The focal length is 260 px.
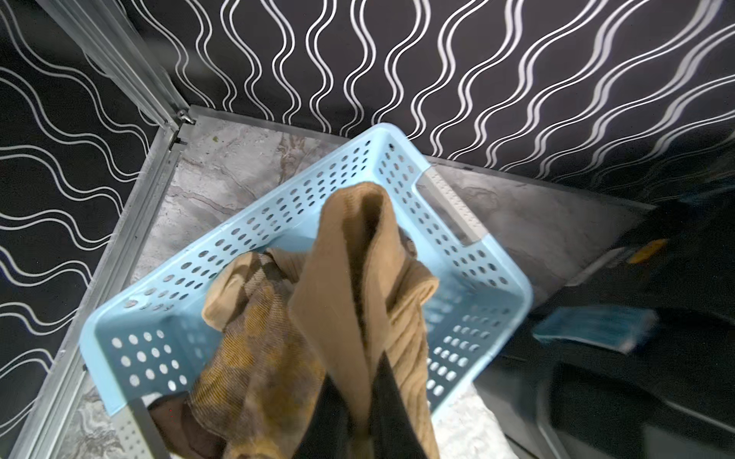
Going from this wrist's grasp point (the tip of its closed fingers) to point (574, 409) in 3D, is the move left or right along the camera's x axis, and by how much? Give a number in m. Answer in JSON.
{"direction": "right", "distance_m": 0.130}

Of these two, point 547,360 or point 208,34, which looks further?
point 208,34

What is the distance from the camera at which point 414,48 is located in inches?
9.87

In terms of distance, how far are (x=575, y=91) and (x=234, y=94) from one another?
0.389 metres

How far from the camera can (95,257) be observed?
298 mm

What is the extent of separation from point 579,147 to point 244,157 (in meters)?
0.426

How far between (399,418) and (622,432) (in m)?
0.156

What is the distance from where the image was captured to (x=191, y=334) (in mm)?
253

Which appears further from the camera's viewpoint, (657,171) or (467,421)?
(657,171)

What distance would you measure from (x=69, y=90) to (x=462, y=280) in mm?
436

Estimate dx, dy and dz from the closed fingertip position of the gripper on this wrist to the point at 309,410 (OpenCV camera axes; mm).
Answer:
(-38, 81, 90)

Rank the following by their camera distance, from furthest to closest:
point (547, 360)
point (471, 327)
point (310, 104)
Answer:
point (310, 104) > point (471, 327) > point (547, 360)

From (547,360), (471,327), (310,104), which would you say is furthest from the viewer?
(310,104)

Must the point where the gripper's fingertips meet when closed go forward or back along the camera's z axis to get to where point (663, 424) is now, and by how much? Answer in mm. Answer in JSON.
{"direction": "forward", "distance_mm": 29}

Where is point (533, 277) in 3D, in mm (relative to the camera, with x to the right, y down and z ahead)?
(214, 71, 320)

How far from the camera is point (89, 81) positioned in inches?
10.24

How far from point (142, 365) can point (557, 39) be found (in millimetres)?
423

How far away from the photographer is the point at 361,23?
238mm

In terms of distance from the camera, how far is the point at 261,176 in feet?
1.036

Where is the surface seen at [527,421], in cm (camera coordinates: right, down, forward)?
(11.5, 13.4, 17.9)

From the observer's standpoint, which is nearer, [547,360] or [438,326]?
[547,360]

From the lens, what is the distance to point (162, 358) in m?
0.218

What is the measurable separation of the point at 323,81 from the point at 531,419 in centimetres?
34.2

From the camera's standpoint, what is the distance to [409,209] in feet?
0.990

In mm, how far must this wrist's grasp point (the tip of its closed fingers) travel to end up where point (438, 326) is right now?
215

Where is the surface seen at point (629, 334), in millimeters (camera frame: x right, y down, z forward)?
(173, 72, 166)

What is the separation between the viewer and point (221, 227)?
209mm
